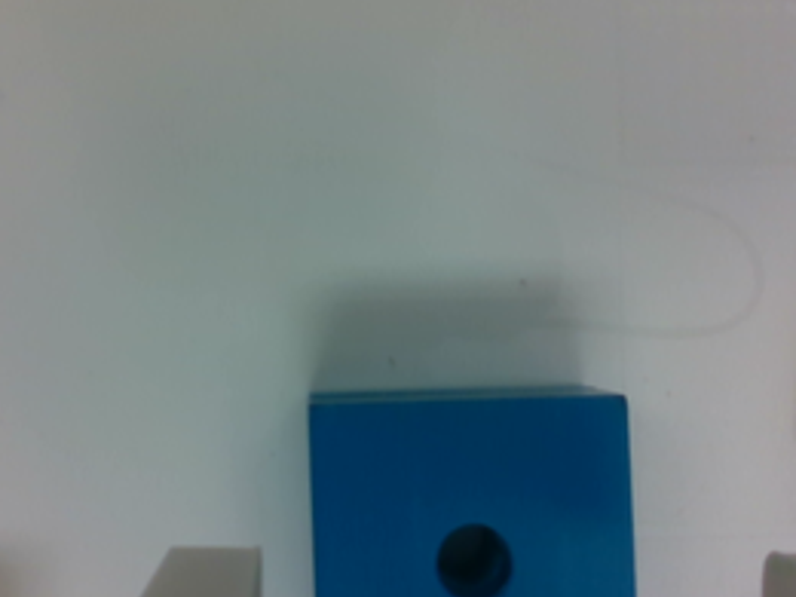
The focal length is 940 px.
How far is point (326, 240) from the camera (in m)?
0.23
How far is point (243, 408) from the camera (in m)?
0.23
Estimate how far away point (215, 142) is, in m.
0.23
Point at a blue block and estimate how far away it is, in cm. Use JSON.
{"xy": [476, 509], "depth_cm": 20.3}
